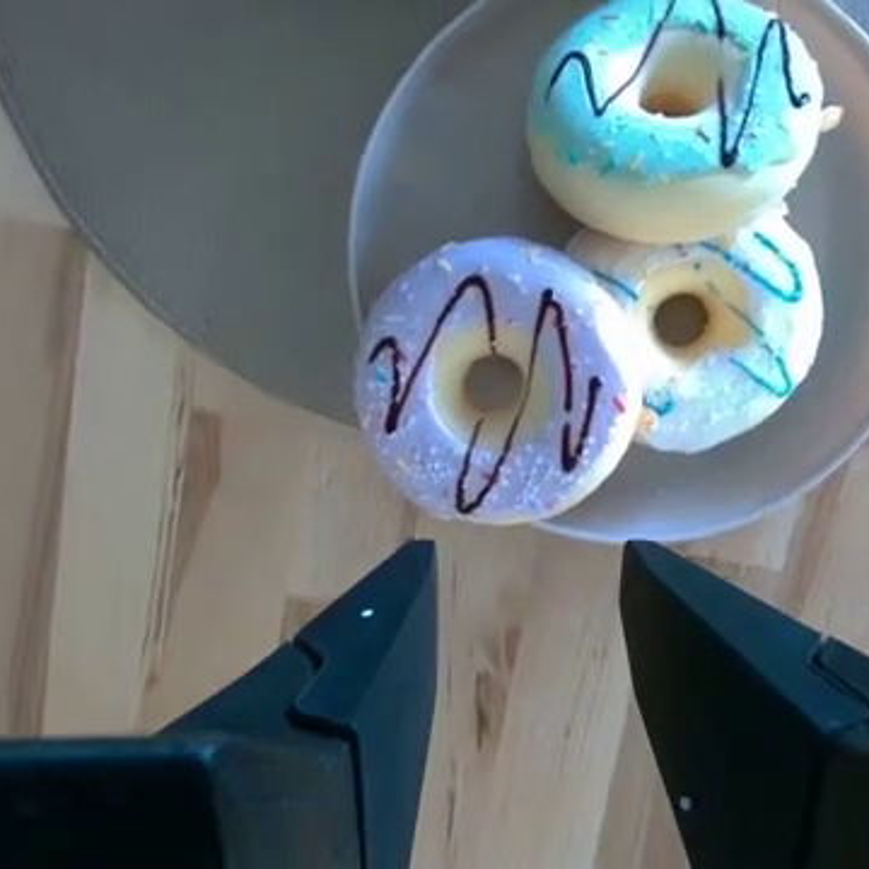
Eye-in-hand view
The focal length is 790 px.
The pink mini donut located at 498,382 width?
8.1 centimeters

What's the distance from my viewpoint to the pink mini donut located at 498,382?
22.7 centimeters

